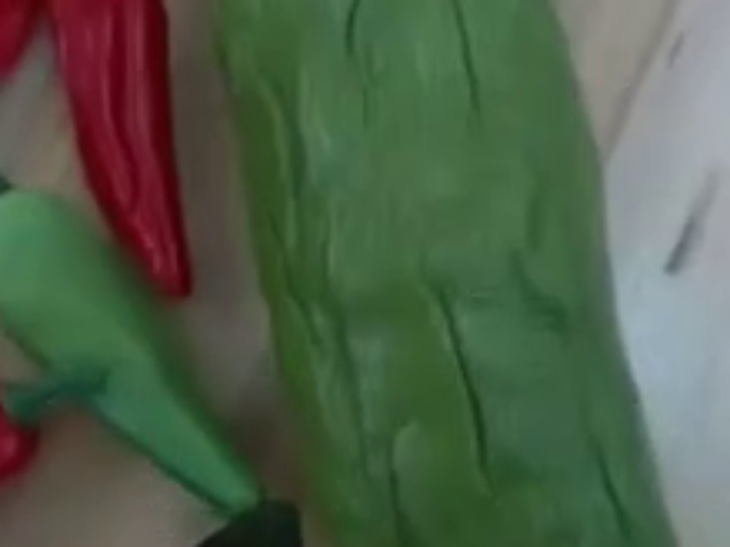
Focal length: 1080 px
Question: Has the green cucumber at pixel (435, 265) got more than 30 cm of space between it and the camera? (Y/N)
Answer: N

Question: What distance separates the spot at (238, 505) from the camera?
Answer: Somewhere near 14.2 cm.

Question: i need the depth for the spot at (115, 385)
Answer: Somewhere near 14.2 cm.

